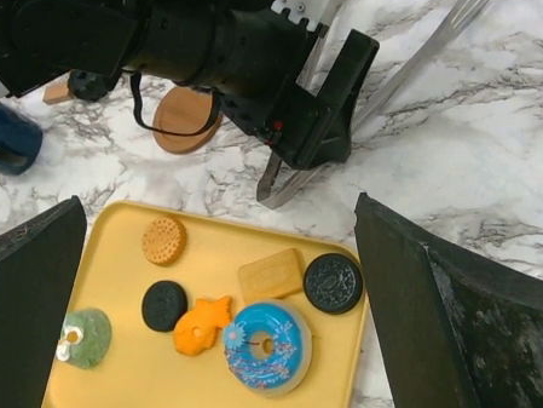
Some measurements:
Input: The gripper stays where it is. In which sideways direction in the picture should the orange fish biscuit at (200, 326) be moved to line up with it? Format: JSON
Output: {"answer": "right"}
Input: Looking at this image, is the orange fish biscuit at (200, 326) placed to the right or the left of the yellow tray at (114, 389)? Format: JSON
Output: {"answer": "right"}
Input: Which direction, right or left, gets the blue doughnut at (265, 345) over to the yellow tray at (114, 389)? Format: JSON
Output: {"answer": "left"}
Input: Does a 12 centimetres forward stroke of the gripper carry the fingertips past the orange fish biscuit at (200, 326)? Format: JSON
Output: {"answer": true}
